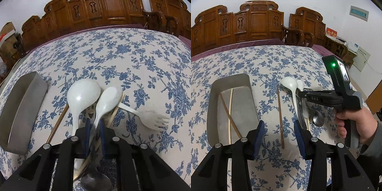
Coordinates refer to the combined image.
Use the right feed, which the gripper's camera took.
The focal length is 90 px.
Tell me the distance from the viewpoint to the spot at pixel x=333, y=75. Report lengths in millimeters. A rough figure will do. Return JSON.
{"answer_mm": 157}

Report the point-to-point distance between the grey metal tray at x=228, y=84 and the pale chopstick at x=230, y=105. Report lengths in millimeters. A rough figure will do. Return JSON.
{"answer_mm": 79}

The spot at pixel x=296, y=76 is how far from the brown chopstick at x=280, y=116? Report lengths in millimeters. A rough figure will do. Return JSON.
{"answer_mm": 202}

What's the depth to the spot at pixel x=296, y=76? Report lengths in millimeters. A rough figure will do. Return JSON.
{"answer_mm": 378}

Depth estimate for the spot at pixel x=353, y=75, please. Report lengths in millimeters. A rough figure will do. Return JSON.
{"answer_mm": 1462}

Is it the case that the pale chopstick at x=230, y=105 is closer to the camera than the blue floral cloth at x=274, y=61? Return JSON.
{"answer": true}

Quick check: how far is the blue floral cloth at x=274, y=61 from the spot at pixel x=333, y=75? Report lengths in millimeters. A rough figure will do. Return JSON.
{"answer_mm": 341}

